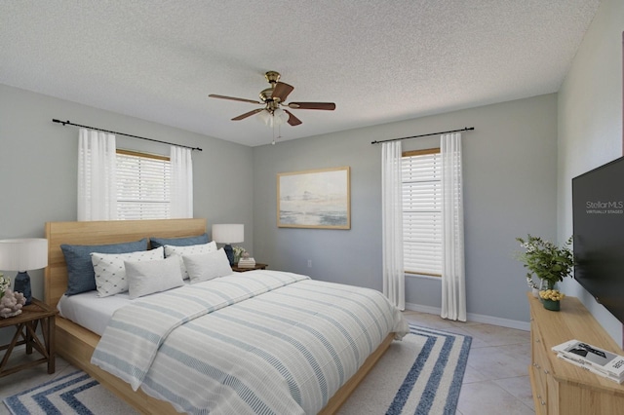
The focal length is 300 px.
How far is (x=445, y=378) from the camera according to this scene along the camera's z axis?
248 cm

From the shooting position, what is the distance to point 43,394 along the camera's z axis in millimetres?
2301

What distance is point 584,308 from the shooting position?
213cm

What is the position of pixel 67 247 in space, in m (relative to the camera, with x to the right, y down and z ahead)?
(-2.47, 0.41, 3.04)

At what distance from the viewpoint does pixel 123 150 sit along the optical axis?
149 inches

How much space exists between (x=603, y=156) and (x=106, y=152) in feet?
15.0

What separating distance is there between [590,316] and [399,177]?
2.53 metres

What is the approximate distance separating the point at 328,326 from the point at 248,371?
2.30ft

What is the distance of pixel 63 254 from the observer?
10.1 feet

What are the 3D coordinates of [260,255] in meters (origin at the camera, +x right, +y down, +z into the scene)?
(-0.95, 0.89, 5.59)

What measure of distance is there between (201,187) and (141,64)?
2.40m

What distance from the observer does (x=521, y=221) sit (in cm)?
345

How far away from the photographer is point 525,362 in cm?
272

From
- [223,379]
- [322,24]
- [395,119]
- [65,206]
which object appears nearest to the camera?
[223,379]

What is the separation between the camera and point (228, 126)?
4.32m

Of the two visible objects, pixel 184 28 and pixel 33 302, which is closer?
pixel 184 28

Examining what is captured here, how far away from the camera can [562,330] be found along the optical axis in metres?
1.77

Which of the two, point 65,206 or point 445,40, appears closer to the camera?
point 445,40

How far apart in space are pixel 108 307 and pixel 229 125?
8.86 feet

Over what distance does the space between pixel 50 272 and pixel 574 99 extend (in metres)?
5.10

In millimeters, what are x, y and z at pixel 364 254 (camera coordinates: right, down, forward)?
(783, 710, 4527)

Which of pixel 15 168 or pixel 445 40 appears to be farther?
pixel 15 168

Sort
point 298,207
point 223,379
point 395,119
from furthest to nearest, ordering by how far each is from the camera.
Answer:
point 298,207, point 395,119, point 223,379
